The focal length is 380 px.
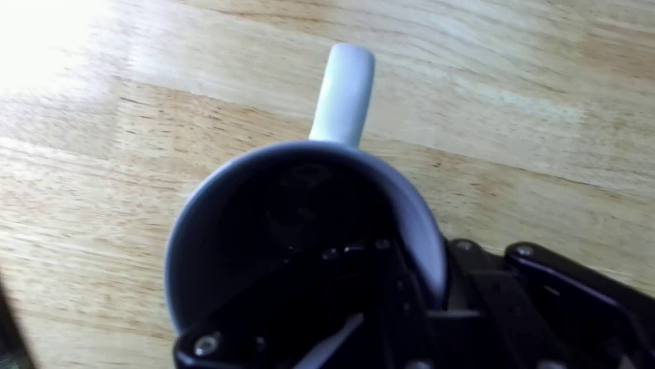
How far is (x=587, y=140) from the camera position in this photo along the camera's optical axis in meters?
0.238

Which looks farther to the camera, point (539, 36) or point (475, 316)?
point (539, 36)

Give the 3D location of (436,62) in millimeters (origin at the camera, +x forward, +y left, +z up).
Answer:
(231, -66, 76)

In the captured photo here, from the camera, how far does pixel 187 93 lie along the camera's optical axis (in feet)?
0.758

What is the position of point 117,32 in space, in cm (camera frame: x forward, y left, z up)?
(22.6, 12.8, 9.3)

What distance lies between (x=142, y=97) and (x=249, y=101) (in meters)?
0.066

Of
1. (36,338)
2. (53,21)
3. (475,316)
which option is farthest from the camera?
(36,338)

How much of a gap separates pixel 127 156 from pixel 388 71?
171 mm

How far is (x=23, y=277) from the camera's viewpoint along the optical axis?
242mm

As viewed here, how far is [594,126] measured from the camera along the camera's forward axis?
237 mm

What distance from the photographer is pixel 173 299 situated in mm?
120

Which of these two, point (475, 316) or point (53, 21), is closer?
point (475, 316)

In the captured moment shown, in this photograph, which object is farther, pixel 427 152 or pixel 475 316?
pixel 427 152

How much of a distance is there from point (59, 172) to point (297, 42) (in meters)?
0.169

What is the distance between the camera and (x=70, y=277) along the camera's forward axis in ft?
0.795

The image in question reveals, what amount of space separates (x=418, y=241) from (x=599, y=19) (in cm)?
20.8

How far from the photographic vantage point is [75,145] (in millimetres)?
233

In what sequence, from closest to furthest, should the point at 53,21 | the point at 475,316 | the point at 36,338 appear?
the point at 475,316
the point at 53,21
the point at 36,338

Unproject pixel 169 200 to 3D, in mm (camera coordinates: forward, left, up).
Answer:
(238, 101, -9)

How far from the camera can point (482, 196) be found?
0.790ft

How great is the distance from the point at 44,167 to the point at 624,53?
1.203ft

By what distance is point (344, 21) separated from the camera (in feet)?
0.748

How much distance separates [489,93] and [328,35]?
106mm
